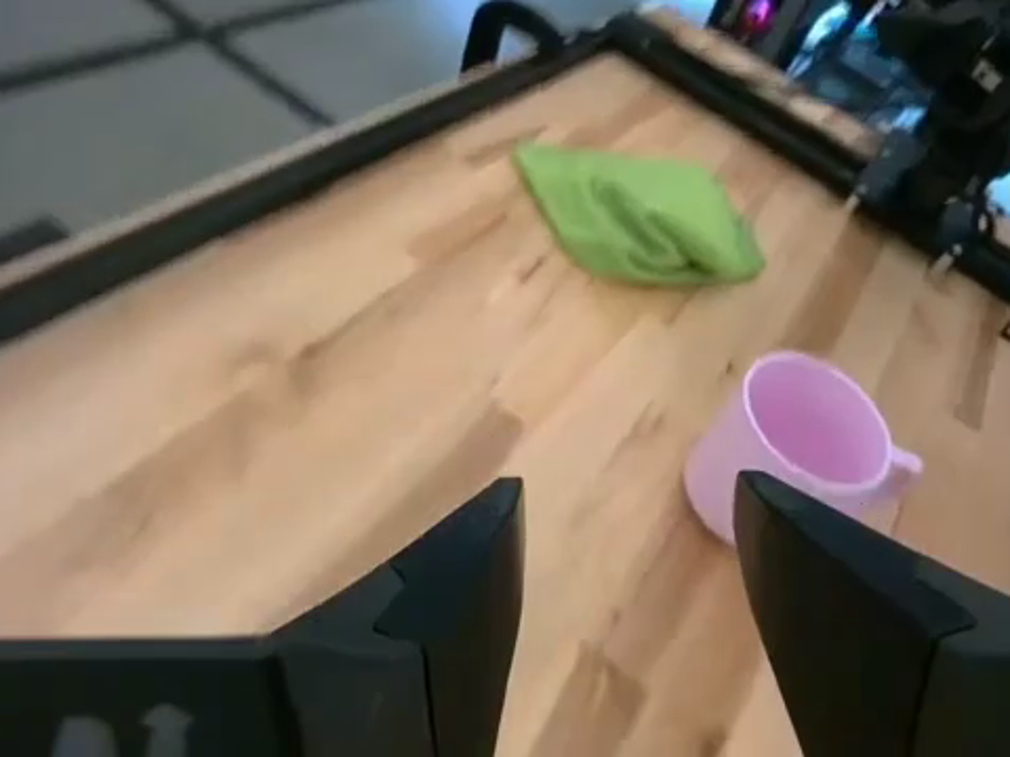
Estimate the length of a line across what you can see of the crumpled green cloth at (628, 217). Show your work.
Physical size ~ 17.6 cm
Endpoints: (540, 208), (753, 232)
Apparent size = sqrt((753 - 540)**2 + (232 - 208)**2) = 214 px
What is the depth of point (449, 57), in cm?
225.9
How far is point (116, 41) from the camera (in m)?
1.797
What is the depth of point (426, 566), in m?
0.073
